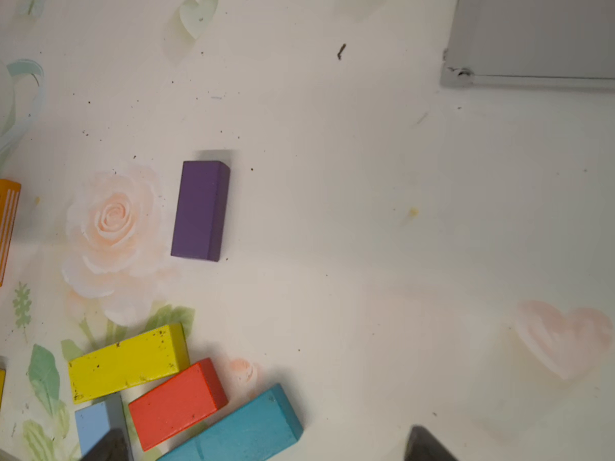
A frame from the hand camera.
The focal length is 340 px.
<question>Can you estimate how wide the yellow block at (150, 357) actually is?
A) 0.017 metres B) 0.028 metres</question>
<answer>B</answer>
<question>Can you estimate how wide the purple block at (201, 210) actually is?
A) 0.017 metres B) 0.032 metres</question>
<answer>B</answer>
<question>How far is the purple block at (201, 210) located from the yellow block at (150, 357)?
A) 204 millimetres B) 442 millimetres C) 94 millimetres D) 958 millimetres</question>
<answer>C</answer>
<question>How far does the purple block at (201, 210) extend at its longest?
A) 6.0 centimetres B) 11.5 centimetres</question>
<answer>A</answer>
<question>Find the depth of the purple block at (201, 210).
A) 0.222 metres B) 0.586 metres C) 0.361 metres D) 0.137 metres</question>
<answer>A</answer>
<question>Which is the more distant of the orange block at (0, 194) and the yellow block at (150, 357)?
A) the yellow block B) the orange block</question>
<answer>B</answer>
